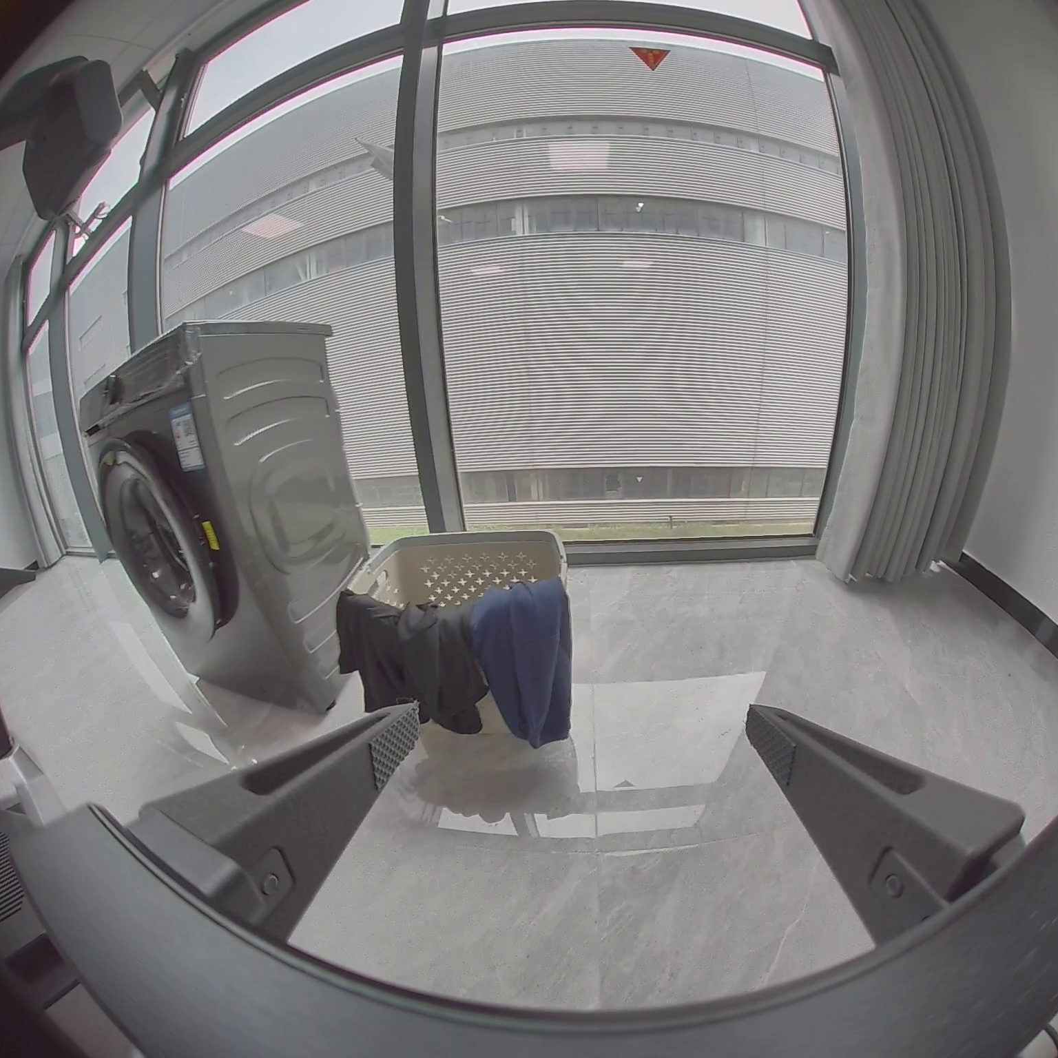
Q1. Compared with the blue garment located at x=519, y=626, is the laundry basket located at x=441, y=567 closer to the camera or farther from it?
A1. farther

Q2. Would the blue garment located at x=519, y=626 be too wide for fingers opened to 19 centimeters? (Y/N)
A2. N

